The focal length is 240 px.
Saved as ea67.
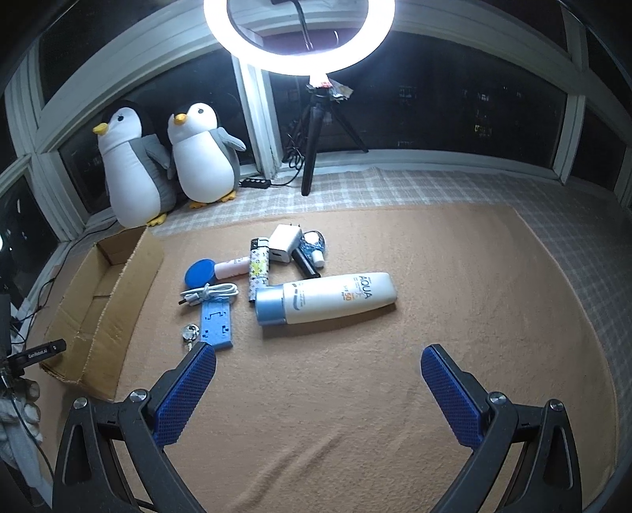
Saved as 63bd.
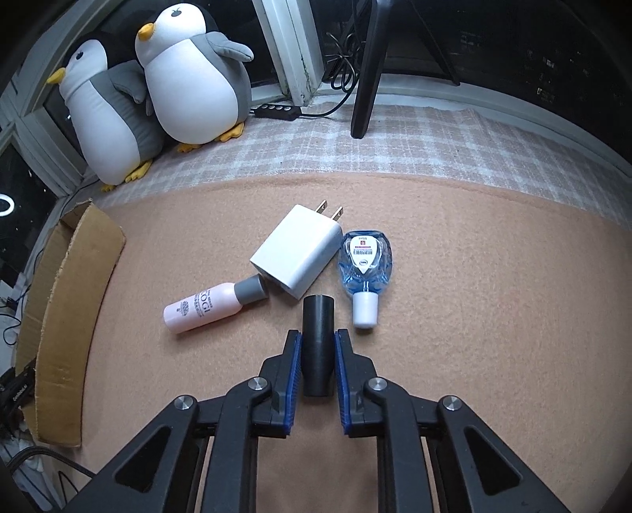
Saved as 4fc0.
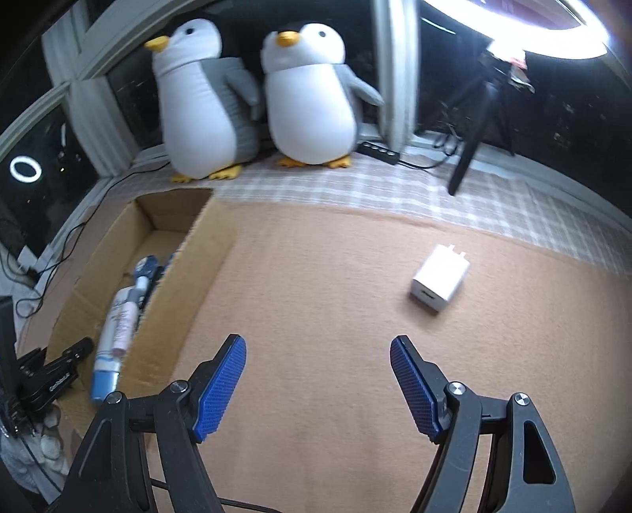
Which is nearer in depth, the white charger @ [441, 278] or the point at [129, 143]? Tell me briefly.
Closer: the white charger @ [441, 278]
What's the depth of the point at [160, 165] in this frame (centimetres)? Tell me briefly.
Estimated at 44.8 cm.
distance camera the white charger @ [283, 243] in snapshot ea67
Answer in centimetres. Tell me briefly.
30.7 cm or so.
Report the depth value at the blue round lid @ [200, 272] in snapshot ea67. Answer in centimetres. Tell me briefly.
Depth: 30.2 cm.
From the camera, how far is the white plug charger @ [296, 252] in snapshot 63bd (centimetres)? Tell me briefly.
Depth: 13.5 cm.
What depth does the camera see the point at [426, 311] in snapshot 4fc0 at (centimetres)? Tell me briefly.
19.2 cm from the camera.
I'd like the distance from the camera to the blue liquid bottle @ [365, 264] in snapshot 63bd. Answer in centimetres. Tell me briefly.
13.2 cm, roughly.
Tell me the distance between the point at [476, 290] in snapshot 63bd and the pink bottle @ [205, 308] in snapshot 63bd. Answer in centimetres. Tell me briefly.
Close to 16.7 cm.
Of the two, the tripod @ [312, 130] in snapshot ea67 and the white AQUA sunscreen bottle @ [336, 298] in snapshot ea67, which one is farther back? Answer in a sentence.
The farther one is the tripod.
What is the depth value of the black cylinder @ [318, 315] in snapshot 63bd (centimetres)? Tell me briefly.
12.4 cm.
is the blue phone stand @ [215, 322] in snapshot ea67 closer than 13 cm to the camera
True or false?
False
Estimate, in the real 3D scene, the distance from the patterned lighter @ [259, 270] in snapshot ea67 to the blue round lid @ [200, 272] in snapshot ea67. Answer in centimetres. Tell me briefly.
Roughly 9.0 cm.
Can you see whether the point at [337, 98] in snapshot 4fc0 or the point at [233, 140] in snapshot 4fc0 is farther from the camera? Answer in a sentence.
The point at [233, 140] in snapshot 4fc0, it's more distant.
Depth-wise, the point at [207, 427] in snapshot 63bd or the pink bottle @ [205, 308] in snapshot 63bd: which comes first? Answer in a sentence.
The point at [207, 427] in snapshot 63bd is closest.
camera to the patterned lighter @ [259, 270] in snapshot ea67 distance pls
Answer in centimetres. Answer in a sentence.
The depth is 28.3 cm.
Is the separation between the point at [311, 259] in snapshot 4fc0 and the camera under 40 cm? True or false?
True
